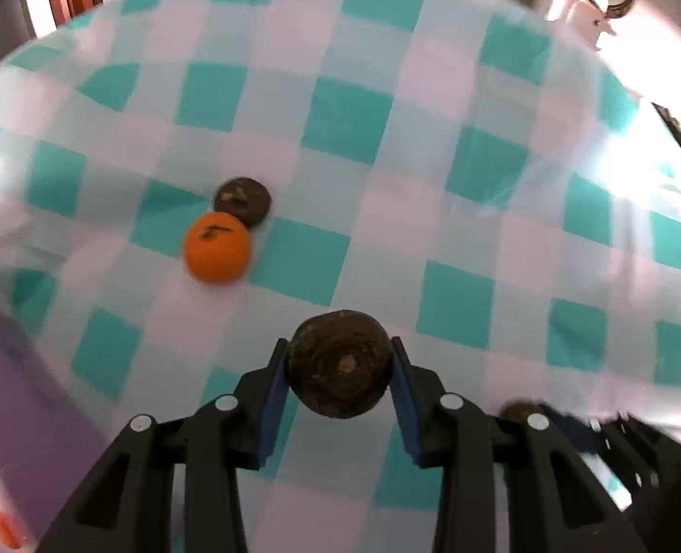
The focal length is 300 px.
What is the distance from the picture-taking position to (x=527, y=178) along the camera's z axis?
0.182 m

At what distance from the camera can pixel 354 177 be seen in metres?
0.196

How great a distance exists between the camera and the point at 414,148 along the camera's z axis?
0.185 metres

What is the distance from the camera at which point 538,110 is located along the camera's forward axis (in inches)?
6.24

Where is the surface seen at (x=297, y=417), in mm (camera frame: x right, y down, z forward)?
(-25, 81, 157)

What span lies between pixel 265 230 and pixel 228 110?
0.094m

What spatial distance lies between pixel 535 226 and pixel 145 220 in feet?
0.985

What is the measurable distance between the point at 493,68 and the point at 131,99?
285 mm

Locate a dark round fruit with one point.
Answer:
(340, 363)

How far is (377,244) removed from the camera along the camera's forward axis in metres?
0.203

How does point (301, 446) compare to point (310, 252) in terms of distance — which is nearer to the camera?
point (301, 446)

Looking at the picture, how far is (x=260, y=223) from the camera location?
0.647 feet

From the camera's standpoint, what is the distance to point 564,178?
17.6cm

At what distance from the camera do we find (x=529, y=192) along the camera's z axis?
0.187m

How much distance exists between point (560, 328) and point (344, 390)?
0.196 metres

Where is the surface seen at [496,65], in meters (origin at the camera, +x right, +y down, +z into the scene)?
(0.113, -0.153, 0.152)

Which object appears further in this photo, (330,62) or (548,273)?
(548,273)
